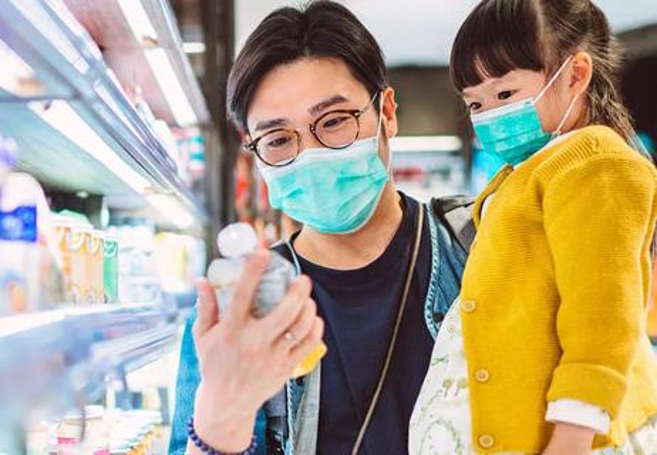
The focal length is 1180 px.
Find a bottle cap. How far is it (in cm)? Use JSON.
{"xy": [236, 241], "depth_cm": 95.7}
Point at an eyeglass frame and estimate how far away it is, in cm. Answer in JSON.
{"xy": [312, 131], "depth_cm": 122.2}
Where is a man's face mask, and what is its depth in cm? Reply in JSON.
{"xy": [330, 185], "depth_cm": 123.6}
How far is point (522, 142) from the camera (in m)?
1.165
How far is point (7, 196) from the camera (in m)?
1.112
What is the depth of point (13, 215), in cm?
111.5
